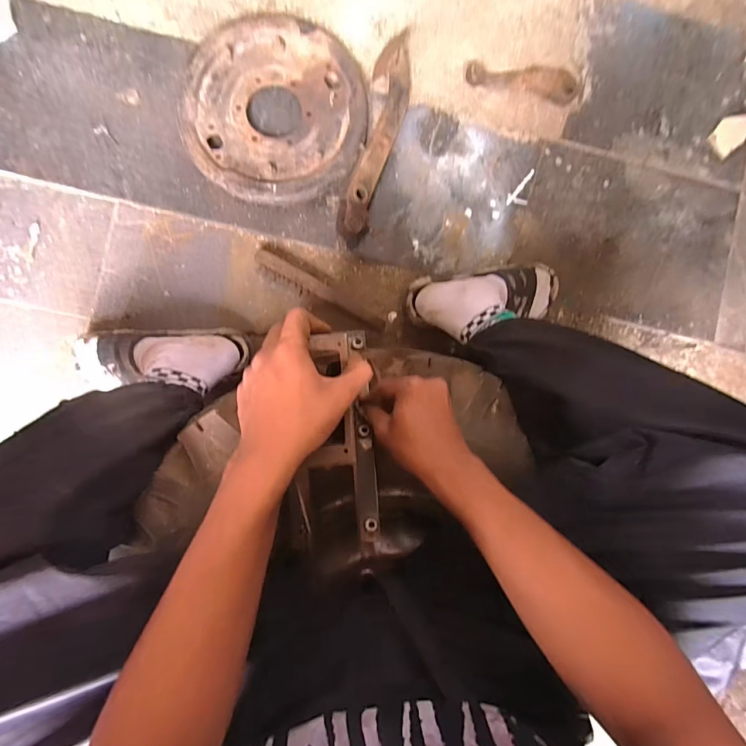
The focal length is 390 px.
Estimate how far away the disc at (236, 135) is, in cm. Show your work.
Opposite edges: (275, 12), (275, 206)
Actual span ~ 30.6 cm
Span in the image = 206 - 12 = 194 px
Distance = focal length * actual span / span in the image = 390 * 30.6 / 194 = 61.5 cm
